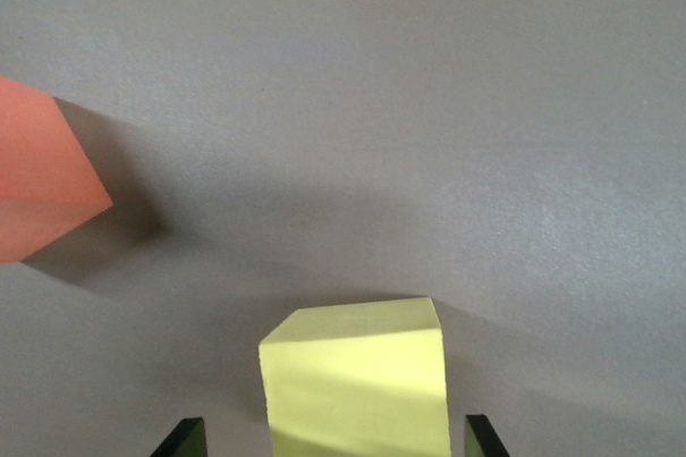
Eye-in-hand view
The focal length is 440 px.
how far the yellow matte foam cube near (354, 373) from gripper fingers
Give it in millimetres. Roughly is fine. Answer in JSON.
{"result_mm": 31}
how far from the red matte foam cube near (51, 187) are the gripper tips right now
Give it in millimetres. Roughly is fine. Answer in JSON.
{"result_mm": 146}
